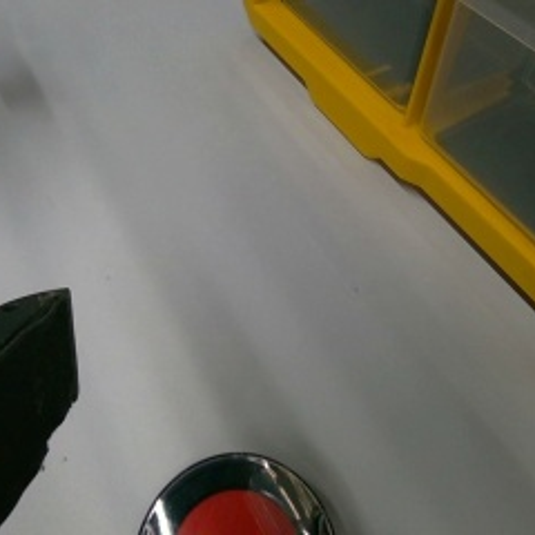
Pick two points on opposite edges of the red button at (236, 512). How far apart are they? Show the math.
Actual size ≈ 3.0 cm
Endpoints: (188, 512), (284, 512)
Size in pixels = 284 - 188 = 96 px
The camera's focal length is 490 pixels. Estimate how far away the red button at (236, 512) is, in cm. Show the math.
Distance from the camera = focal length * actual size / size in pixels = 490 * 3.0 / 96 = 15.3 cm
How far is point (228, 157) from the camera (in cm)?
24.0
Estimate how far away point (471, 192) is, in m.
0.195
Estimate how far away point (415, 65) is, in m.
0.199
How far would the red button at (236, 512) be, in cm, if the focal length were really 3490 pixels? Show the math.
Distance from the camera = focal length * actual size / size in pixels = 3490 * 3.0 / 96 = 109.1 cm
